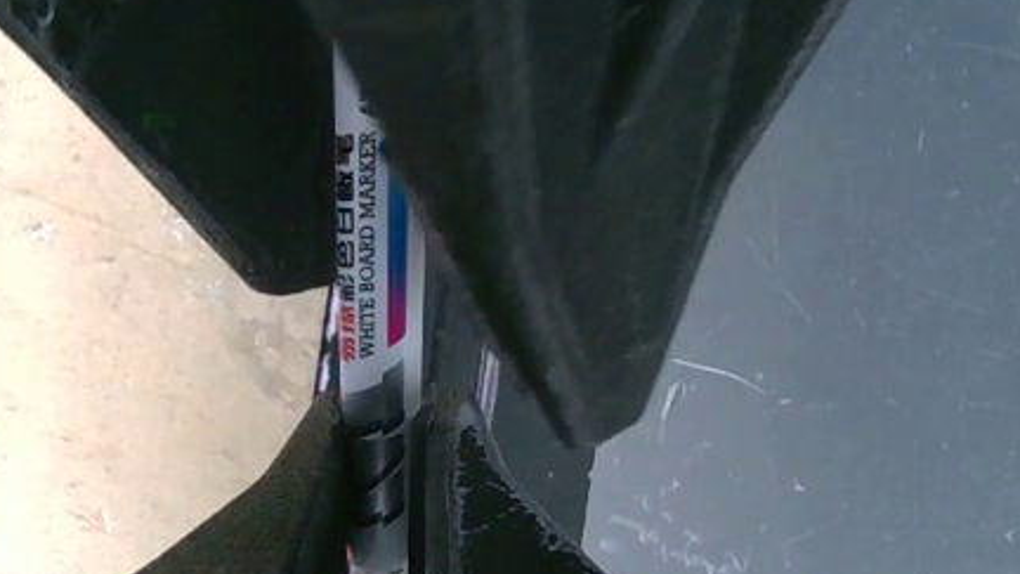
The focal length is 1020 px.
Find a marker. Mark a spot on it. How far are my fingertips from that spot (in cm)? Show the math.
Where the fingertips would meet: pixel (402, 407), depth ≈ 14.8 cm
Marker: pixel (381, 253), depth ≈ 11.6 cm
Ahead = object depth - fingertip depth = 11.6 - 14.8 = -3.2 cm
Right of the fingertips ≈ -0.1 cm
Down from the fingertips ≈ -2.3 cm
Total distance = sqrt(ahead^2 + right^2 + down^2) = sqrt((-3.2)^2 + (-0.1)^2 + (-2.3)^2) = 3.9 cm
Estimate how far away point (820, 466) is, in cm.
43.2
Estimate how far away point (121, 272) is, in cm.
33.6
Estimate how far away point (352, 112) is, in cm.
11.1
